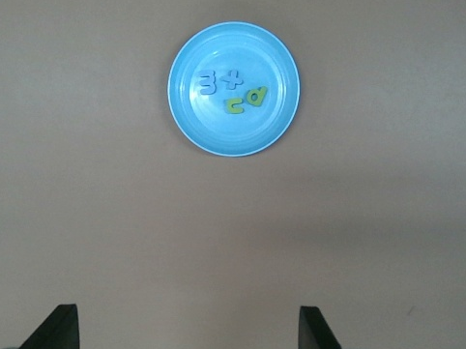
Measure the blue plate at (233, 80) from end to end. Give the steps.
Actual span ≈ 20.0 cm
Edges: (233, 21), (233, 156)
Span in the image = 156 - 21 = 135 px
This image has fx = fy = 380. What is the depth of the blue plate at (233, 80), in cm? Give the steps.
Distance from the camera = focal length × actual span / span in the image = 380 × 20.0 / 135 = 56.3 cm
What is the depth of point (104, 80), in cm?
59.2
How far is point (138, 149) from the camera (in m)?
0.608
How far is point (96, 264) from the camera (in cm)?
64.0
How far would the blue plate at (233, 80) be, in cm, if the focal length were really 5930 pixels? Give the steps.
Distance from the camera = focal length × actual span / span in the image = 5930 × 20.0 / 135 = 878.5 cm
